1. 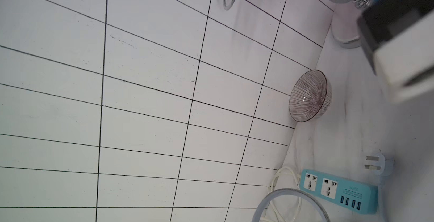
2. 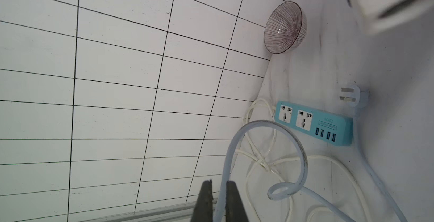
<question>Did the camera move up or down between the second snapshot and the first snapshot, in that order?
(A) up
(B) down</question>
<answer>(A) up</answer>
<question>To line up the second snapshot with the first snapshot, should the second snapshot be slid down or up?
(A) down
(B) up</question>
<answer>(A) down</answer>
